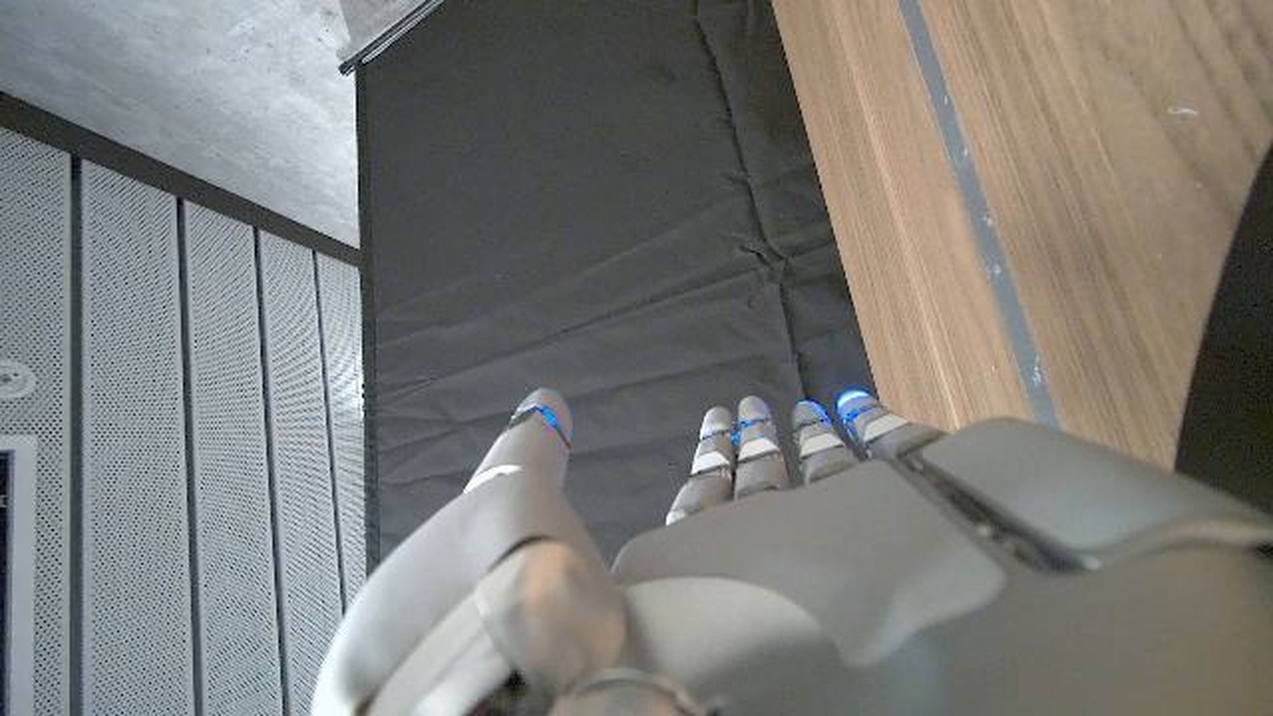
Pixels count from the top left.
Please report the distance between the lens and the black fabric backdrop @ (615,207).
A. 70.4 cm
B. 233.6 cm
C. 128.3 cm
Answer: A. 70.4 cm
